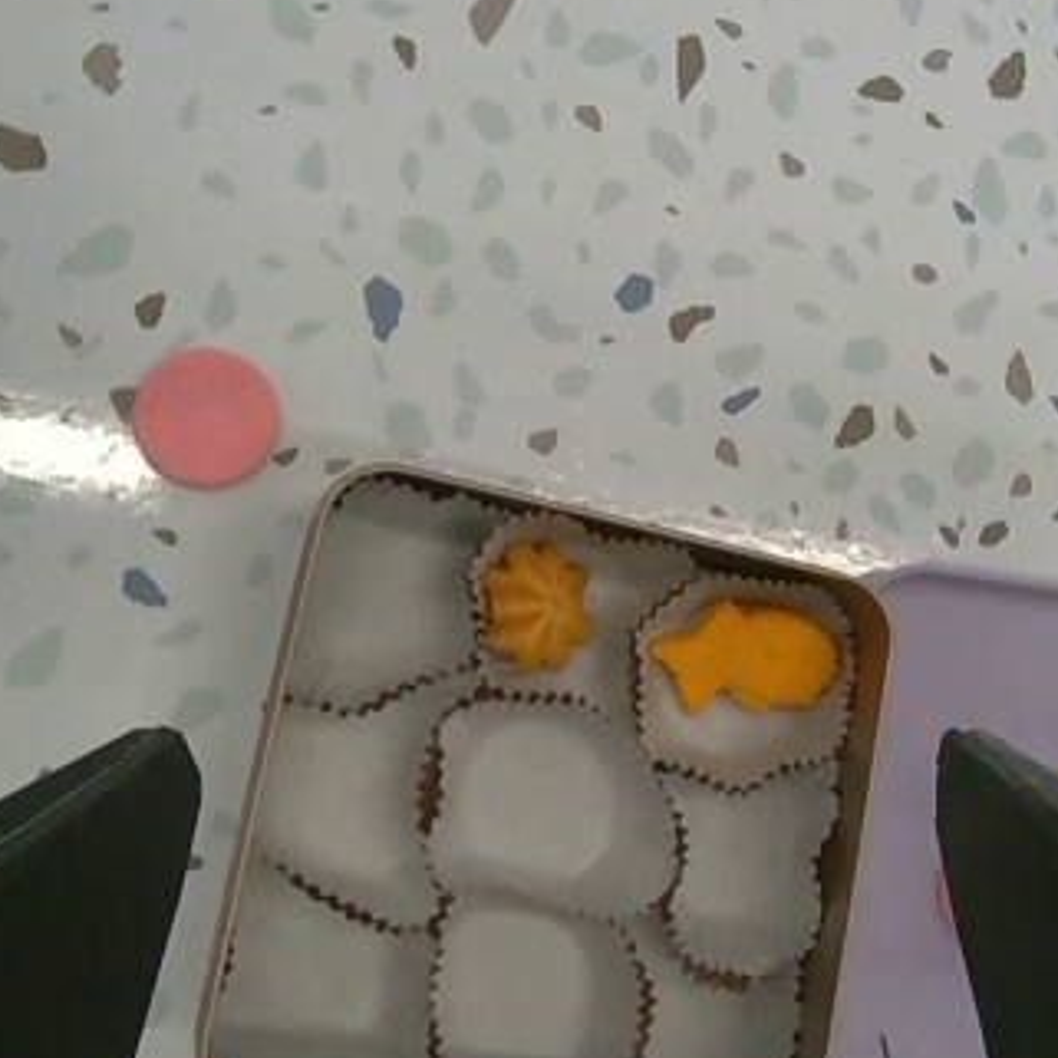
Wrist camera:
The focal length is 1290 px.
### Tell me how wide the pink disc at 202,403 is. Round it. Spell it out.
two inches

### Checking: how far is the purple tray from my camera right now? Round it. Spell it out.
nineteen inches

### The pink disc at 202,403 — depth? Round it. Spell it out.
sixteen inches

